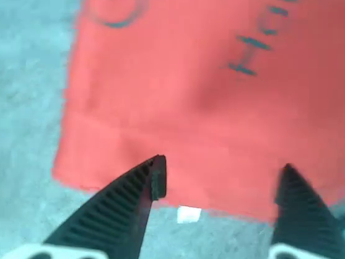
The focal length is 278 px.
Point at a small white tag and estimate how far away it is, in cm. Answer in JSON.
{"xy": [189, 215], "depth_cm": 20.4}
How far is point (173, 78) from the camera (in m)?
0.161
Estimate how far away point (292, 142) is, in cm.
17.7
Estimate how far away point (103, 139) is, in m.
0.180
